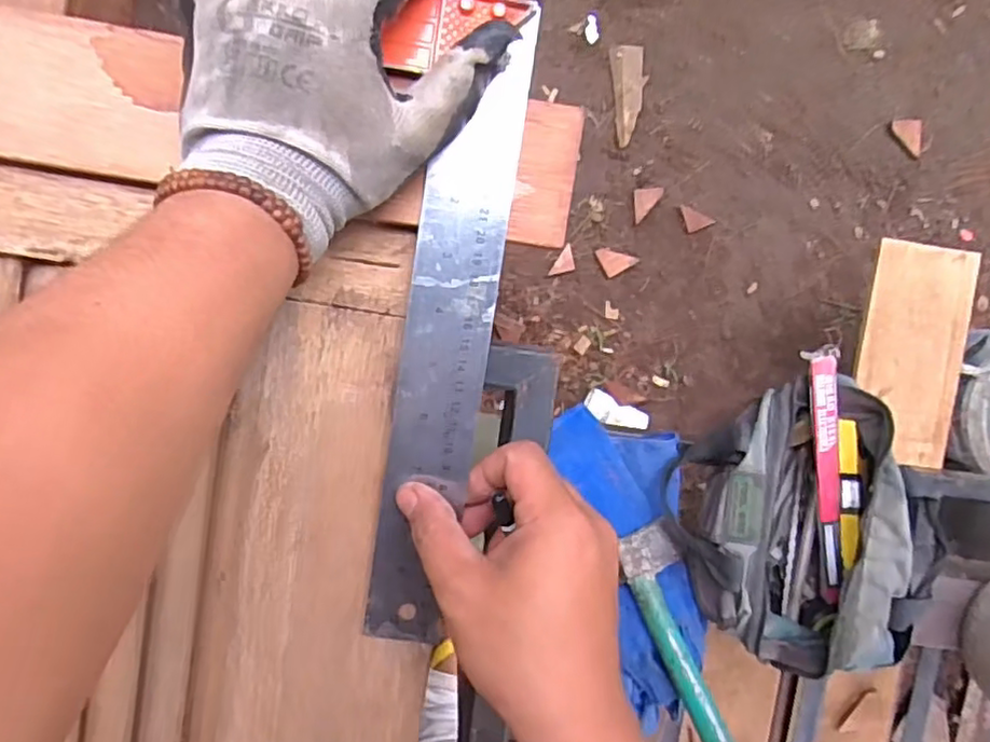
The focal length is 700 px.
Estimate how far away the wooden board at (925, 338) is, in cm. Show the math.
Endpoints: (939, 246), (898, 462)
True size: about 38.7 cm
Size in the image = sqrt((939 - 898)^2 + (462 - 246)^2) = 220 px
Depth = focal length * true size / size in the image = 700 * 38.7 / 220 = 123.1 cm
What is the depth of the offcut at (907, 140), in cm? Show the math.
Endpoints: (914, 118), (914, 158)
True size: about 8.4 cm
Size in the image = 158 - 118 = 40 px
Depth = focal length * true size / size in the image = 700 * 8.4 / 40 = 147.0 cm
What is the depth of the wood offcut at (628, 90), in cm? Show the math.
Endpoints: (616, 45), (625, 148)
True size: about 21.4 cm
Size in the image = sqrt((625 - 616)^2 + (148 - 45)^2) = 103 px
Depth = focal length * true size / size in the image = 700 * 21.4 / 103 = 145.4 cm
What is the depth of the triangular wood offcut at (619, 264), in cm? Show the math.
Endpoints: (606, 276), (637, 258)
True size: about 7.8 cm
Size in the image = sqrt((637 - 606)^2 + (276 - 258)^2) = 36 px
Depth = focal length * true size / size in the image = 700 * 7.8 / 36 = 151.7 cm
